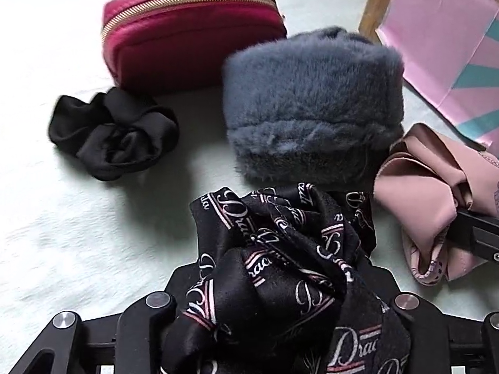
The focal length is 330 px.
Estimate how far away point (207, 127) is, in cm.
17.0
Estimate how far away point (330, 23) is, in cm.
26.4
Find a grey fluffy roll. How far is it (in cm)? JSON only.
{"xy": [313, 105], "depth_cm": 12.8}
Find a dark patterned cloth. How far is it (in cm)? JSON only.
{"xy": [281, 350], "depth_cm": 7.3}
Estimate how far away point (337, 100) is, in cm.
12.7
